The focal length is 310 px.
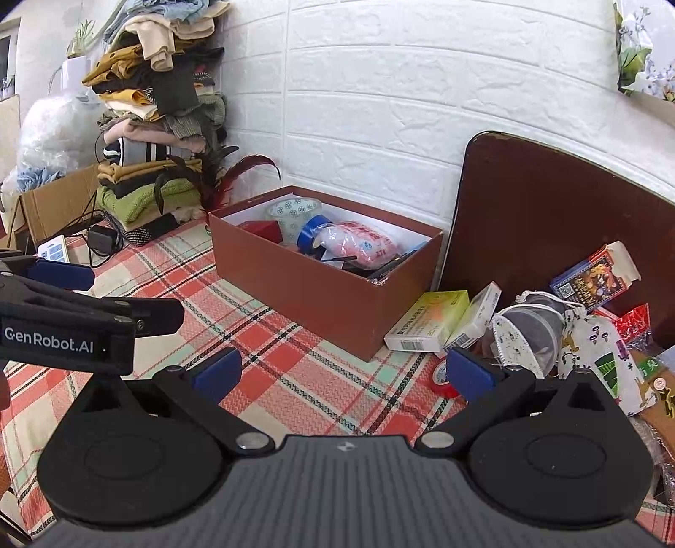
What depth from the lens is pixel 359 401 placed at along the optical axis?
0.994 feet

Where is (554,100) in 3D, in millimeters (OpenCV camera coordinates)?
(235, -195, 259)

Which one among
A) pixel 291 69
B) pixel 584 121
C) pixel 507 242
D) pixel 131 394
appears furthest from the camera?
pixel 291 69

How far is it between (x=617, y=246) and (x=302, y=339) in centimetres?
38.8

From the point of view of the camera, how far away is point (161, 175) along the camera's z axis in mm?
473

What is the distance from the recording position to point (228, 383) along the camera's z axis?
112mm

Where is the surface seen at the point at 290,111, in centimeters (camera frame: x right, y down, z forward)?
(-9.5, -27.5, 48.3)

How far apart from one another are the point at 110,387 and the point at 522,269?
40.8 cm

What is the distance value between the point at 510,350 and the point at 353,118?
1.210ft

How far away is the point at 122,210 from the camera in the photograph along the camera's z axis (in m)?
0.477

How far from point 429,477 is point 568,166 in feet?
1.165

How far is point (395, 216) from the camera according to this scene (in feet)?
1.496

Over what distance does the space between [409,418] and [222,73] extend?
0.693m

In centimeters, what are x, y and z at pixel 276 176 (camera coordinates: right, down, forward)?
(-13.1, -18.2, 56.7)

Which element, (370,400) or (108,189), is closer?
(370,400)

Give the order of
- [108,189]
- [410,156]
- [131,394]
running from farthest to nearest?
[108,189], [410,156], [131,394]

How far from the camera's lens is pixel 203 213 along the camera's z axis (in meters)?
0.643

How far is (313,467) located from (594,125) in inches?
15.61

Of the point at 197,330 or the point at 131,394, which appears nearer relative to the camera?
the point at 131,394

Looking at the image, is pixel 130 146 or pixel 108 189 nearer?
pixel 130 146

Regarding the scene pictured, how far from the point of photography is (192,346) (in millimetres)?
347

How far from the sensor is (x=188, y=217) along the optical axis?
623 millimetres

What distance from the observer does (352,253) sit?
0.396 metres
